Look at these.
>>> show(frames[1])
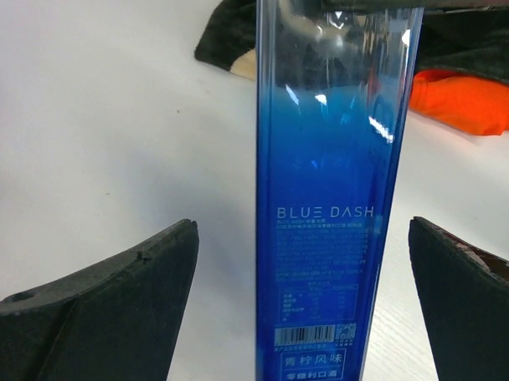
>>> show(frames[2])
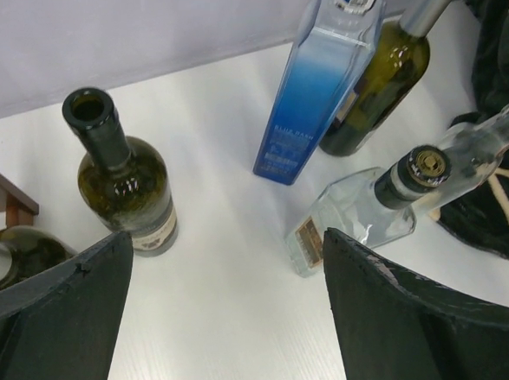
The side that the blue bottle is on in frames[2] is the right.
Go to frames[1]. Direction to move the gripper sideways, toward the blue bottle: right.
